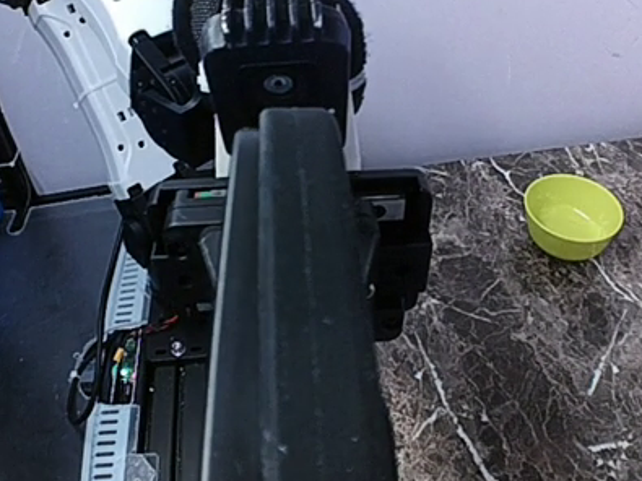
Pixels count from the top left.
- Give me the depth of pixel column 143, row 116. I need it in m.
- 0.303 m
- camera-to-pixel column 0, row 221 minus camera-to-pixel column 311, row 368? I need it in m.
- 0.628 m
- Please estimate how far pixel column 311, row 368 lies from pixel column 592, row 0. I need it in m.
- 0.768 m
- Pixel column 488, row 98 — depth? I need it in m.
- 0.724 m
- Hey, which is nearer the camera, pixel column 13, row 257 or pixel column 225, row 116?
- Pixel column 225, row 116
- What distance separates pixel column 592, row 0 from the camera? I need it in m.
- 0.644 m
